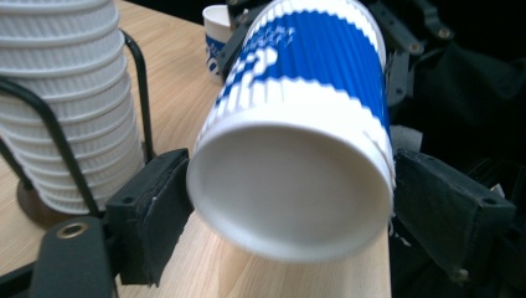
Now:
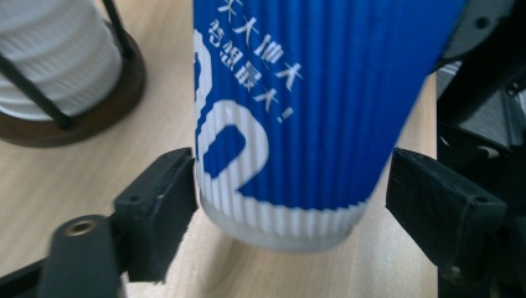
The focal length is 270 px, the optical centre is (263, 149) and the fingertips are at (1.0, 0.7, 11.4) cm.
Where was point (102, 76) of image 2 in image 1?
[127, 172]
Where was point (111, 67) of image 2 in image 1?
[135, 166]
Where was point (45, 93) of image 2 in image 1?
[85, 182]
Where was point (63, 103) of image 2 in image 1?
[95, 190]
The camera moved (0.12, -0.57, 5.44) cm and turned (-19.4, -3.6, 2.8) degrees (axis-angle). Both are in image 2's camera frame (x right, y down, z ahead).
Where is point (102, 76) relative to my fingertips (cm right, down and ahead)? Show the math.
Same point in image 1: (127, 172)
Lens distortion: small
Corrected for the turn = (127, 172) rotated by (19.4, 3.6, -2.8) degrees = (144, 86)
Disparity in x = 144 - 102 = 42 px
Pixels from centre = 144 - 263 = -119 px
Depth = (focal length × move right - pixels from centre × move ahead) / disparity = (270 × 0.12 - (-119) × 5.44) / 42 = (32.4 - (-647.36)) / 42 = 679.76 / 42 = 16.2 cm
Right of the camera = (x - centre x) × depth / focal length = (102 - 263) × 16.2 / 270 = -9.7 cm
Down from the camera = (y - centre y) × depth / focal length = (76 - 149) × 16.2 / 270 = -4.4 cm
Offset = (right, down, depth) - fingertips = (-9.7, -4.4, 16.2) - (1.0, 0.7, 11.4) = (-10.7, -5.1, 4.8) cm
Would the fingertips close on that exact spot? no
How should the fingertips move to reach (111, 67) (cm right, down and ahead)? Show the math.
Same point in image 1: (135, 166)
Lens distortion: small
Corrected for the turn = (135, 166) rotated by (19.4, 3.6, -2.8) degrees = (150, 79)
Disparity in x = 150 - 111 = 39 px
Pixels from centre = 150 - 263 = -113 px
Depth = (focal length × move right - pixels from centre × move ahead) / disparity = (270 × 0.12 - (-113) × 5.44) / 39 = (32.4 - (-614.72)) / 39 = 647.12 / 39 = 16.6 cm
Right of the camera ≈ -9.5 cm
Down from the camera ≈ -5.1 cm
Offset = (right, down, depth) - fingertips = (-9.5, -5.1, 16.6) - (1.0, 0.7, 11.4) = (-10.5, -5.8, 5.2) cm
Would the fingertips close on that exact spot? no
